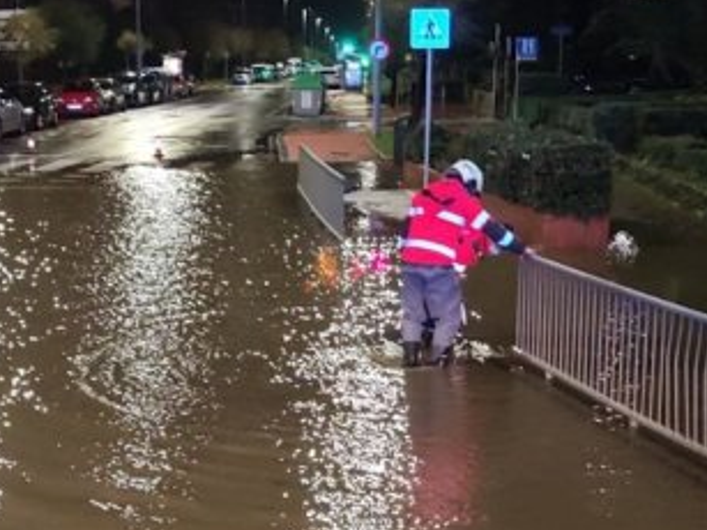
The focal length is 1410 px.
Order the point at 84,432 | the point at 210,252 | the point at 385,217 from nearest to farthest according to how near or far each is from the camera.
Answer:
the point at 84,432 → the point at 210,252 → the point at 385,217

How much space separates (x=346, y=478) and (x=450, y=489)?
0.52 metres

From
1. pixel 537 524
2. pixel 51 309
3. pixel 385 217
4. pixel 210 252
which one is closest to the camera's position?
pixel 537 524

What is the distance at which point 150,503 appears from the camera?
646cm

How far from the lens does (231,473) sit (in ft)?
22.9

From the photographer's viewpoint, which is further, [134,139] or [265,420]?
[134,139]

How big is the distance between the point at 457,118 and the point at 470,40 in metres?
9.98

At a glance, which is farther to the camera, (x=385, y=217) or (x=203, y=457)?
(x=385, y=217)

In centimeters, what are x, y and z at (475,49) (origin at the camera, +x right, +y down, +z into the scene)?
(470, -831, 5482)

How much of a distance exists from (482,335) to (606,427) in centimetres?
277

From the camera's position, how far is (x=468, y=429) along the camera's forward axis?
7.88m

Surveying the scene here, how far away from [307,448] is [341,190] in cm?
942

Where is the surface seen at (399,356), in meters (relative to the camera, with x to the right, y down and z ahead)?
(0.32, 0.63, 9.71)

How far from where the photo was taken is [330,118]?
4963 centimetres

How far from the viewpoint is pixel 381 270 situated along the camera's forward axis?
13583 mm

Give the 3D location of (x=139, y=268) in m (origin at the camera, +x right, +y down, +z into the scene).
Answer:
(-2.11, 0.03, 13.82)

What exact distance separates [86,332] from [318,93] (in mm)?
42265

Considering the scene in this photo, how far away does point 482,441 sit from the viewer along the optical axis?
25.1 ft

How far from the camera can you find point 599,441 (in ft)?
25.2

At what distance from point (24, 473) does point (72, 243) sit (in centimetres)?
902

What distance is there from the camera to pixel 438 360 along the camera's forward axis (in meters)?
9.46

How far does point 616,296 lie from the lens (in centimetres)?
870

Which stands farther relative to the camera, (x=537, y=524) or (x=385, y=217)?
(x=385, y=217)
